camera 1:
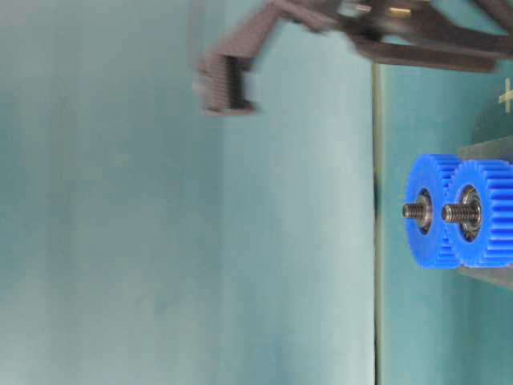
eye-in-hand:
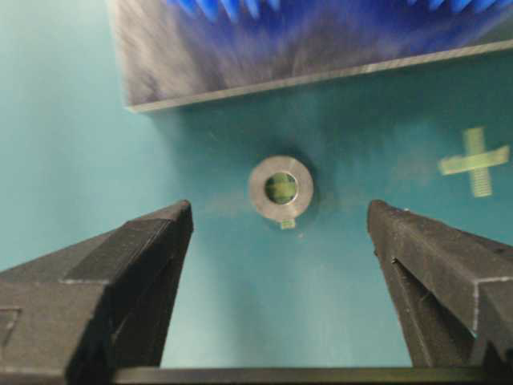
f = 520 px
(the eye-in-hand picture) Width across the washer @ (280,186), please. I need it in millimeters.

23

